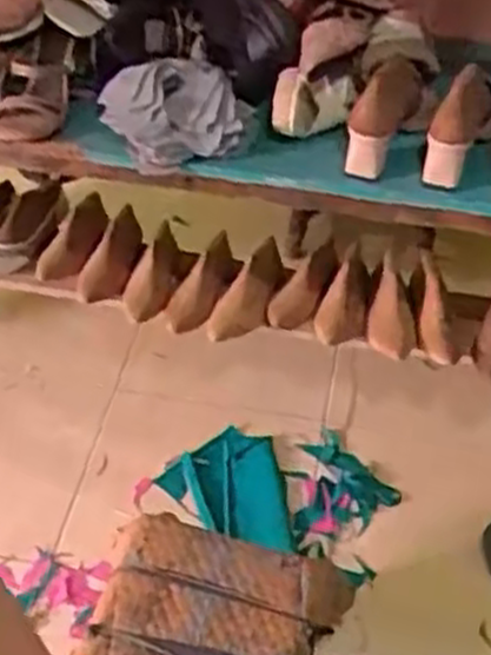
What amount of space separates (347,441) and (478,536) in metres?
0.370

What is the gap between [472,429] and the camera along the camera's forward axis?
5.852 feet

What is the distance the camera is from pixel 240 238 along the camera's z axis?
2.075 meters

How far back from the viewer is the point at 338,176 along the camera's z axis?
1.252 metres

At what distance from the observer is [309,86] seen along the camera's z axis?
128.8 centimetres

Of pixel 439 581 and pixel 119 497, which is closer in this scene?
pixel 439 581

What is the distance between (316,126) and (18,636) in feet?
3.535

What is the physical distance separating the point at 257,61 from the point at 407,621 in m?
0.882

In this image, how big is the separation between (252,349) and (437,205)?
75.1cm

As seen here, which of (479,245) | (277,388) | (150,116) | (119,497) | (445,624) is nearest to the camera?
(150,116)

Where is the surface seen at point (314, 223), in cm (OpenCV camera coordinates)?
(17.1, -25.4, 234.2)

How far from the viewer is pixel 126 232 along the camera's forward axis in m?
1.791

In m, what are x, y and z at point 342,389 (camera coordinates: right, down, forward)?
(0.193, 0.124, 1.875)

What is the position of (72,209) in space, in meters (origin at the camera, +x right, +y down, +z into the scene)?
(-0.332, -0.225, 1.832)

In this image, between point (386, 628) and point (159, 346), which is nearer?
point (386, 628)

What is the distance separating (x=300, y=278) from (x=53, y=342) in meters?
0.573

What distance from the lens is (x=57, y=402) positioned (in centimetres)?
183.5

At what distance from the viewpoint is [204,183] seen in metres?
1.291

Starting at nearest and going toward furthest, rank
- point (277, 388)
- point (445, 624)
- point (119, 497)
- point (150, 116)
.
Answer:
point (150, 116) → point (445, 624) → point (119, 497) → point (277, 388)

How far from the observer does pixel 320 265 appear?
5.589 feet

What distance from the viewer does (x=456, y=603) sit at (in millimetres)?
1452

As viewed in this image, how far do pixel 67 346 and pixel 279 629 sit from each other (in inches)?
36.80

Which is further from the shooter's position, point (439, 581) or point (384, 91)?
point (439, 581)
